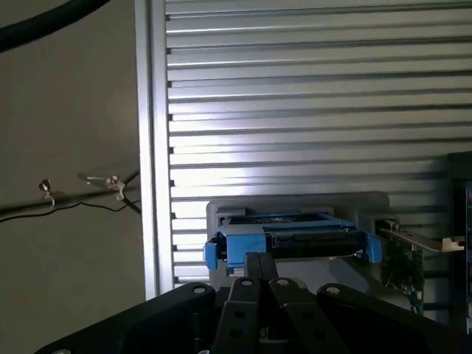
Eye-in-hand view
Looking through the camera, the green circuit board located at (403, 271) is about 11.3 inches away.
